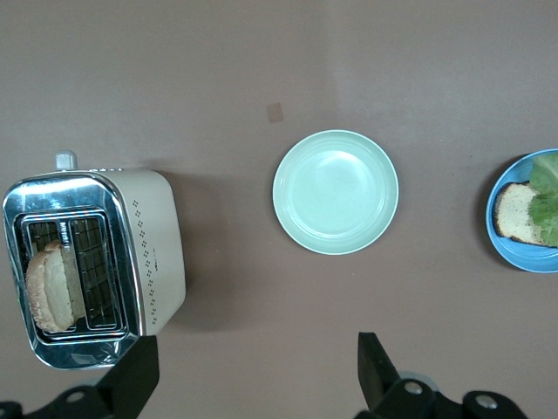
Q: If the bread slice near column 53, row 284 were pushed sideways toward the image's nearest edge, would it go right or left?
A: Left
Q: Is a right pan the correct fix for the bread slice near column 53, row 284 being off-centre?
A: No
